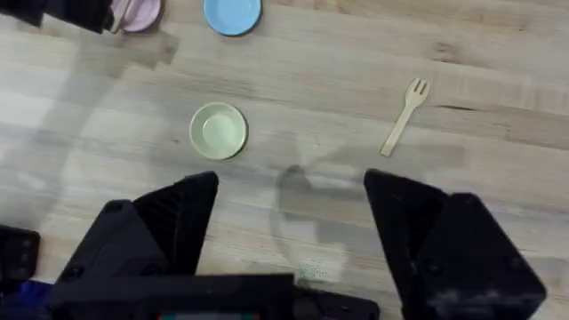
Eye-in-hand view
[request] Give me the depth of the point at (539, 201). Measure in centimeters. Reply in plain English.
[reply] About 42.3 cm from the camera.
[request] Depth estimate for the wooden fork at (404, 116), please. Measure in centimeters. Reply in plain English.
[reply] Depth: 43.4 cm.
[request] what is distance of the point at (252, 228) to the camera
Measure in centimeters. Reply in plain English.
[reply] Roughly 45.2 cm.
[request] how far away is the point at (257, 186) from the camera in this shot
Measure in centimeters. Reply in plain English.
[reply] Around 45.2 cm.
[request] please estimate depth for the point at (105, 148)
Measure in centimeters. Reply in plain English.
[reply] Estimated at 46.8 cm.
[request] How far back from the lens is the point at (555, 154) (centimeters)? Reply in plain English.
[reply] About 42.2 cm from the camera.
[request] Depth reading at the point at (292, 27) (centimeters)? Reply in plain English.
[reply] I'd say 45.0 cm.
